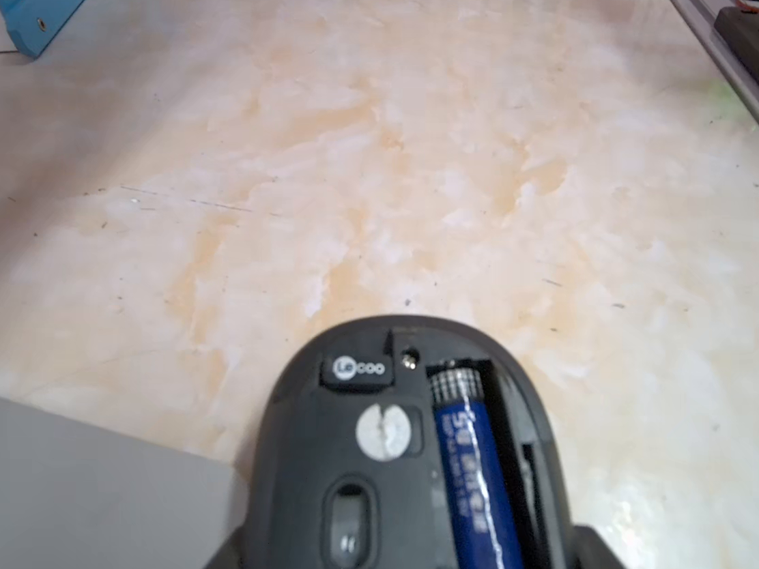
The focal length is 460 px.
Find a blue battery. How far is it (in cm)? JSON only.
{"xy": [487, 546], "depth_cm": 7.7}
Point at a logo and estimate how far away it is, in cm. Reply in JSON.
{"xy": [346, 367], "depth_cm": 9.2}
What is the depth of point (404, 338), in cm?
9.9
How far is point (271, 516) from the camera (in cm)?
7.6
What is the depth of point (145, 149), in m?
0.201
